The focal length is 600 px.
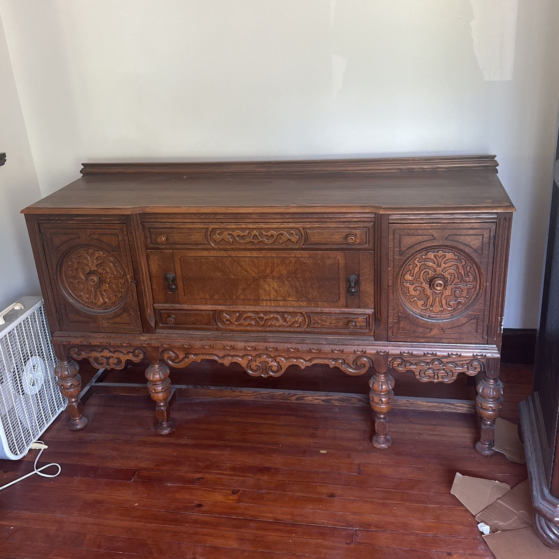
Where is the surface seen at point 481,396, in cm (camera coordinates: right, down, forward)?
(68, 40, 203)

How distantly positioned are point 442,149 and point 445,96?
192 millimetres

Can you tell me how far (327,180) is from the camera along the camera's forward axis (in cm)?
213

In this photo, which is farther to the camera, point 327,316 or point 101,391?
point 101,391

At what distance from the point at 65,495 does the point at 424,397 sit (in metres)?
1.39

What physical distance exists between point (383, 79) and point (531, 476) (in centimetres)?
142

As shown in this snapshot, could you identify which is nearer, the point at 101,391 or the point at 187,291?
the point at 187,291

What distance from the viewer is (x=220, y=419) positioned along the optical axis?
2.37 meters

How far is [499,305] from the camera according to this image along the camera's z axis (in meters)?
1.86

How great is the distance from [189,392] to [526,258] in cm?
146

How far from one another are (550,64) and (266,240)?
1.18 m

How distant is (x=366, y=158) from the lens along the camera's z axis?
223 cm

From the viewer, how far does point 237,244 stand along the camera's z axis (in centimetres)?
195

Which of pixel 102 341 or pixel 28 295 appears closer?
pixel 102 341

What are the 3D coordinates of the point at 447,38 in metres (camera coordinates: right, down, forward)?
(0.59, -0.85, 2.11)

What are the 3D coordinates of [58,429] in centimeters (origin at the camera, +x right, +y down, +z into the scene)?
(-87, 60, 238)

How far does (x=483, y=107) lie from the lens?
2178 mm

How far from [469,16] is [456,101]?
283 millimetres

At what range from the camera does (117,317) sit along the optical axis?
84.2 inches

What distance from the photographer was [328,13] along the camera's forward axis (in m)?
2.14

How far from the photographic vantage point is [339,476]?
204cm
